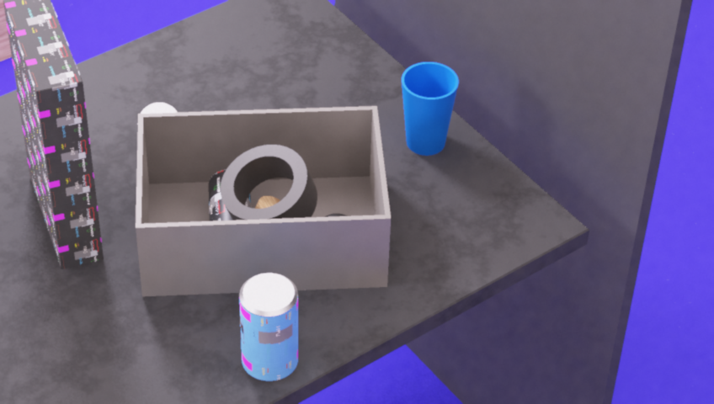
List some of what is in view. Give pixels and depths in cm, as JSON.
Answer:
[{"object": "box", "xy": [55, 130], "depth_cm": 197.7}]

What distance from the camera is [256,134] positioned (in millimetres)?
2194

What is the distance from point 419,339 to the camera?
2.931m

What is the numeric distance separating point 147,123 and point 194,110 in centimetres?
18.8

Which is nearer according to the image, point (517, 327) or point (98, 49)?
point (517, 327)

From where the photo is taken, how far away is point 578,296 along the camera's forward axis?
2.450 meters

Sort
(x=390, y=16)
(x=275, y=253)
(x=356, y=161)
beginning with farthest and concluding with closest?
(x=390, y=16)
(x=356, y=161)
(x=275, y=253)

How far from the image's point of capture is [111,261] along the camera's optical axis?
214.7 cm

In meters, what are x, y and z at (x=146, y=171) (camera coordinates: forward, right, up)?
(2.179, -0.266, 0.039)

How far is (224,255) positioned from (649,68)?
562 millimetres

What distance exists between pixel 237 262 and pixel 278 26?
52.1 centimetres

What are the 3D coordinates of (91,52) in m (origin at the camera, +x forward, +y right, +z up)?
(3.521, -0.541, 0.305)

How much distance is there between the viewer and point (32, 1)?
80.42 inches

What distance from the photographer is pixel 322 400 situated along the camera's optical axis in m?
2.895

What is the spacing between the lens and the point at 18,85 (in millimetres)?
2101

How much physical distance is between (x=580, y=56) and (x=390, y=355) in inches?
35.93

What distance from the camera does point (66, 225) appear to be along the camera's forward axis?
2.085 meters

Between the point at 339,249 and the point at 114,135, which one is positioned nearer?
the point at 339,249
